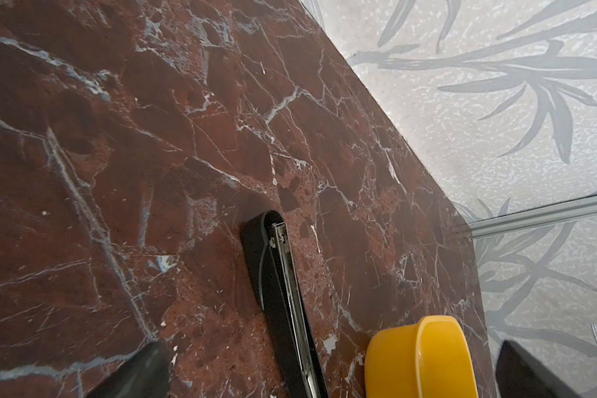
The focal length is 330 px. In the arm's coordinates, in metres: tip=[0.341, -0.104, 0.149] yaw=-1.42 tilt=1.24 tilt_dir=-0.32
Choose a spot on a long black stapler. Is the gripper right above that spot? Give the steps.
Long black stapler: pixel (287, 317)
Going straight down, the gripper lands at: (100, 373)
Error right in the image ≈ 0.102 m
Error up in the image ≈ 0.034 m
Image right, in the arm's axes = (cos(yaw), sin(yaw)) = (cos(-1.42), sin(-1.42)) = (0.150, -0.989)
Image up, in the arm's axes = (-sin(yaw), cos(yaw)) = (0.989, 0.150)
Move = error right × image right + error up × image up = 0.102 × (0.150, -0.989) + 0.034 × (0.989, 0.150) = (0.049, -0.096) m
Target = tip + move = (0.341, -0.104) + (0.049, -0.096) = (0.390, -0.200) m
Length of the move = √(0.049² + (-0.096)²) = 0.108 m
Lined up (within 0.02 m)? 0.108 ≥ 0.02, so no
